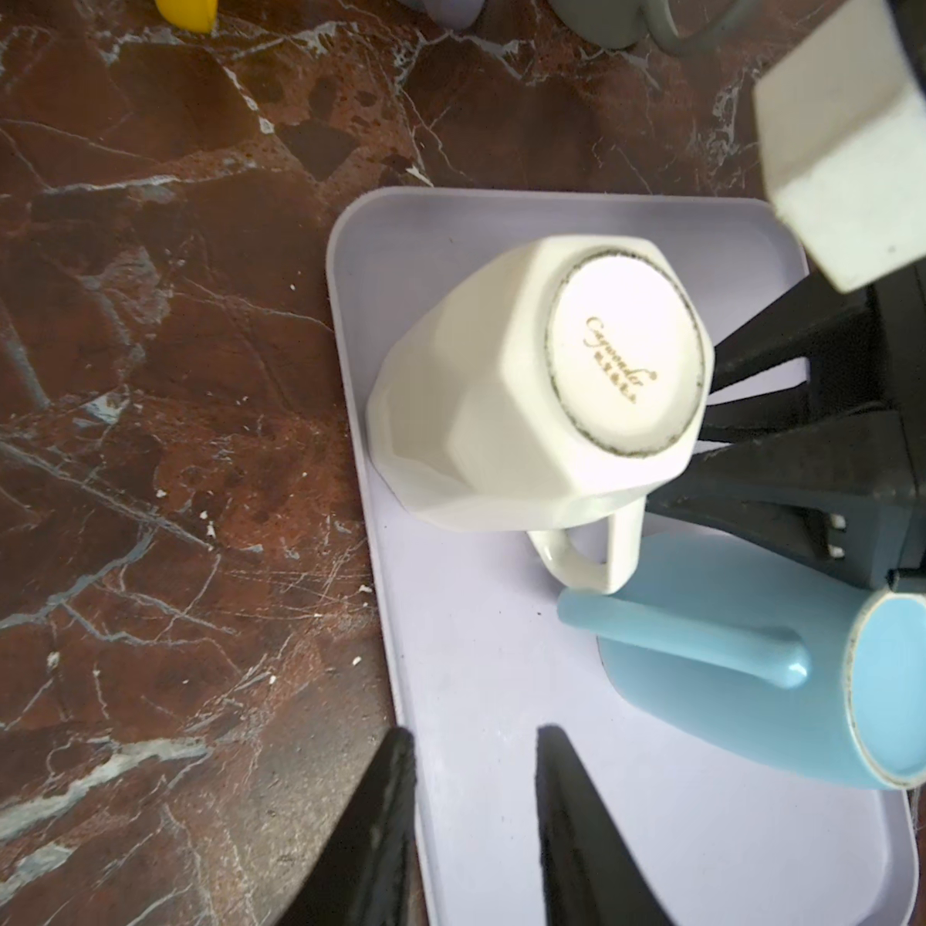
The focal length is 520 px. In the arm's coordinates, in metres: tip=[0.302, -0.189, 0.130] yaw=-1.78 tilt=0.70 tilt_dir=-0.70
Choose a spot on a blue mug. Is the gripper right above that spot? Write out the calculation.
Blue mug: at (805, 670)
Spot straight below the gripper: (356, 642)
Gap right in the image ≈ 0.115 m
Gap up in the image ≈ 0.002 m
Image right, in the arm's axes = (cos(yaw), sin(yaw)) = (cos(-1.78), sin(-1.78)) = (-0.208, -0.978)
Image up, in the arm's axes = (-sin(yaw), cos(yaw)) = (0.978, -0.208)
Move = gap right × image right + gap up × image up = 0.115 × (-0.208, -0.978) + 0.002 × (0.978, -0.208) = (-0.022, -0.113) m
New position = tip + move = (0.302, -0.189) + (-0.022, -0.113) = (0.280, -0.302) m
Distance to move = √((-0.022)² + (-0.113)²) = 0.115 m
Lined up (within 0.02 m)? 0.115 ≥ 0.02, so no
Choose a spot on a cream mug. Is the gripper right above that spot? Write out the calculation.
Cream mug: at (537, 397)
Spot straight below the gripper: (356, 642)
Gap right in the image ≈ 0.018 m
Gap up in the image ≈ 0.067 m
Image right, in the arm's axes = (cos(yaw), sin(yaw)) = (cos(-1.78), sin(-1.78)) = (-0.208, -0.978)
Image up, in the arm's axes = (-sin(yaw), cos(yaw)) = (0.978, -0.208)
Move = gap right × image right + gap up × image up = 0.018 × (-0.208, -0.978) + 0.067 × (0.978, -0.208) = (0.062, -0.032) m
New position = tip + move = (0.302, -0.189) + (0.062, -0.032) = (0.364, -0.221) m
Distance to move = √(0.062² + (-0.032)²) = 0.070 m
Lined up (within 0.02 m)? 0.070 ≥ 0.02, so no
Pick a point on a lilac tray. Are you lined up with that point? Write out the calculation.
Lilac tray: at (753, 843)
Spot straight below the gripper: (356, 642)
Gap right in the image ≈ 0.202 m
Gap up in the image ≈ -0.105 m
Image right, in the arm's axes = (cos(yaw), sin(yaw)) = (cos(-1.78), sin(-1.78)) = (-0.208, -0.978)
Image up, in the arm's axes = (-sin(yaw), cos(yaw)) = (0.978, -0.208)
Move = gap right × image right + gap up × image up = 0.202 × (-0.208, -0.978) + (-0.105) × (0.978, -0.208) = (-0.145, -0.176) m
New position = tip + move = (0.302, -0.189) + (-0.145, -0.176) = (0.157, -0.365) m
Distance to move = √((-0.145)² + (-0.176)²) = 0.228 m
Lined up (within 0.02 m)? 0.228 ≥ 0.02, so no
